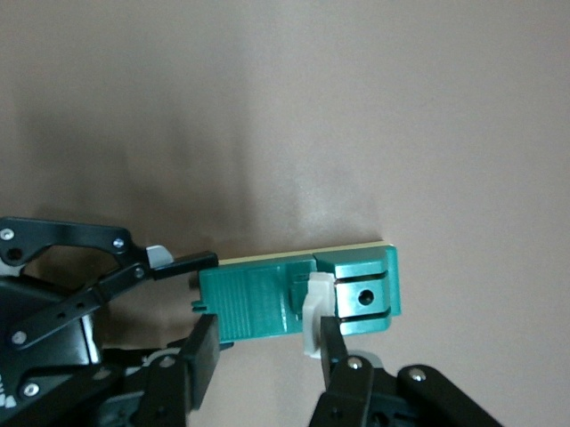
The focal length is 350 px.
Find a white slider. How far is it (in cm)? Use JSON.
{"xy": [316, 314], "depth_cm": 16.1}
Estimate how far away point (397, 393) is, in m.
0.106
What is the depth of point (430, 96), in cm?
23.0
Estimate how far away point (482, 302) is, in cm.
24.4
